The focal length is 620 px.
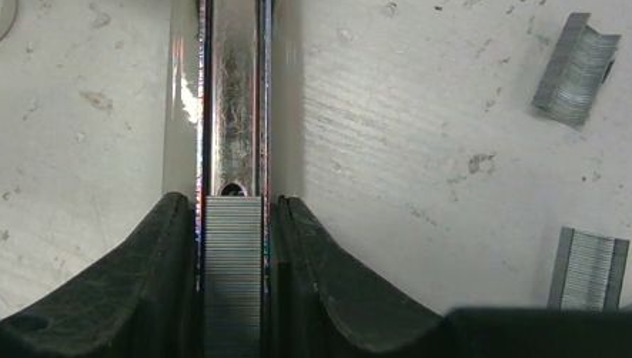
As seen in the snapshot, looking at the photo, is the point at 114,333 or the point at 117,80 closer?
the point at 114,333

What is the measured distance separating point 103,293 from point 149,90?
9.2 centimetres

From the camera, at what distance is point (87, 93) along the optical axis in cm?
16.6

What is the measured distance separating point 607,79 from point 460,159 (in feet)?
0.134

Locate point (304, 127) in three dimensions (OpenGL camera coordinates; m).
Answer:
(-0.003, 0.014, -0.163)

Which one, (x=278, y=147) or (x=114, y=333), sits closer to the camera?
(x=114, y=333)

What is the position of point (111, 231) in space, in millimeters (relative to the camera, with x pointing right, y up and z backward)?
(-55, -14, -164)

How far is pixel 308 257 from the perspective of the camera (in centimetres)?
10.2

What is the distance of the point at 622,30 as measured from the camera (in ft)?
0.526

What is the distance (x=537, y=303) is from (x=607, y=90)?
5.5 centimetres

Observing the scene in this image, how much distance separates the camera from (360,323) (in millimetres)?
76

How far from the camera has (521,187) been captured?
0.525ft

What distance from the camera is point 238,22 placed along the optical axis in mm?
134

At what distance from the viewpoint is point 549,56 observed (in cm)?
16.1

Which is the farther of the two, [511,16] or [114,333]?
[511,16]

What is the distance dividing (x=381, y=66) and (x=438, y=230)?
0.145ft

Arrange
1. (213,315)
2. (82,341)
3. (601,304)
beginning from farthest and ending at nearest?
(601,304) → (213,315) → (82,341)

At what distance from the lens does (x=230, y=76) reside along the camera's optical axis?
133mm

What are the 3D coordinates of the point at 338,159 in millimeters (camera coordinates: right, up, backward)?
(5, 5, -162)

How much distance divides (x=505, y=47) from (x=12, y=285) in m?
0.146

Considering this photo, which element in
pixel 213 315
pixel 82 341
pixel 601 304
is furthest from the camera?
pixel 601 304

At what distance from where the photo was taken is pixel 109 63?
0.166 m

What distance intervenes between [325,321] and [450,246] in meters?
0.091
